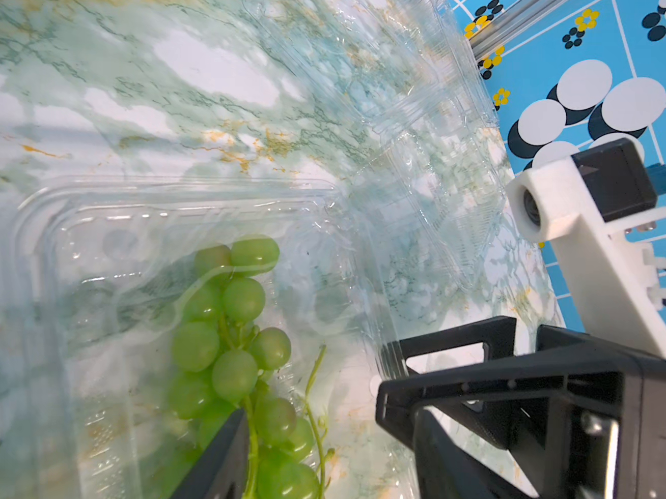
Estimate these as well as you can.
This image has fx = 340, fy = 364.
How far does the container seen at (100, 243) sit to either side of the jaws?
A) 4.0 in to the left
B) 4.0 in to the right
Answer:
A
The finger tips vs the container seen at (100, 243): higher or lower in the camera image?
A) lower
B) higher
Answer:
A
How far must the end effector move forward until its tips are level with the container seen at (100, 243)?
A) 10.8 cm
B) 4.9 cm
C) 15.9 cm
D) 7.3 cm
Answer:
D
